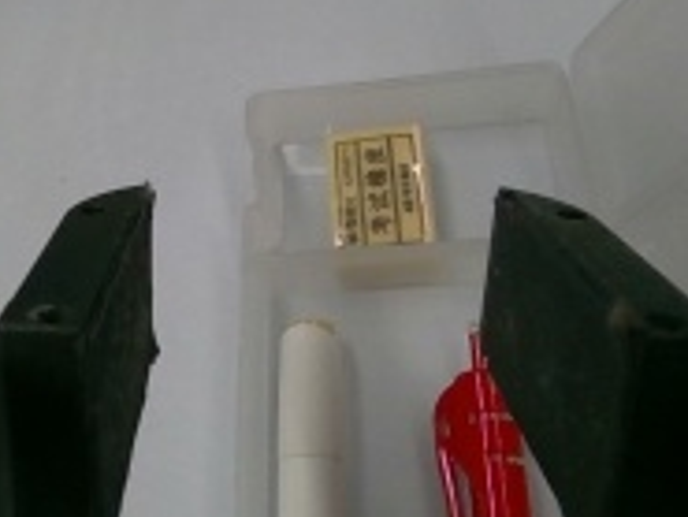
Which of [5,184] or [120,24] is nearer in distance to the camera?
[5,184]

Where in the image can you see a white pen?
(314, 470)

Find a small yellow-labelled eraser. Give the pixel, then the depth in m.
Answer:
[377,187], 0.181 m

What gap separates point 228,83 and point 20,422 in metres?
0.158

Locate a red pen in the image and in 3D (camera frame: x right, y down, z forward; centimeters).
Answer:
[485,485], at (2.5, 4.1, 15.5)

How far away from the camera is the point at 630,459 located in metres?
0.076

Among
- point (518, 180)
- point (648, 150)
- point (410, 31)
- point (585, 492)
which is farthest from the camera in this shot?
point (410, 31)

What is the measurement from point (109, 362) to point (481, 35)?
6.41 inches

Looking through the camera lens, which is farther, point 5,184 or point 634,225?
point 5,184

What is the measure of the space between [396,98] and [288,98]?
0.026 m

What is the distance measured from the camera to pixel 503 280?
0.098 metres

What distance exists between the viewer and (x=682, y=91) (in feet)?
0.519

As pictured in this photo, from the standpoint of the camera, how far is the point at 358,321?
0.600 feet

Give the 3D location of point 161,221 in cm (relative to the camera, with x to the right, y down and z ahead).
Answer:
(-4.6, -0.9, 19.9)

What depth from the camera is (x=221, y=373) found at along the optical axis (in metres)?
0.180

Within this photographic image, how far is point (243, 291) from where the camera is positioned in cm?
18.8

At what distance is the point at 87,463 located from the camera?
0.072 metres

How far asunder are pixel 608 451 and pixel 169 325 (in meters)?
0.126

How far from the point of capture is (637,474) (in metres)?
0.077

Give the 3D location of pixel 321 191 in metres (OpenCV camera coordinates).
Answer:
(-0.006, -0.017, 0.198)
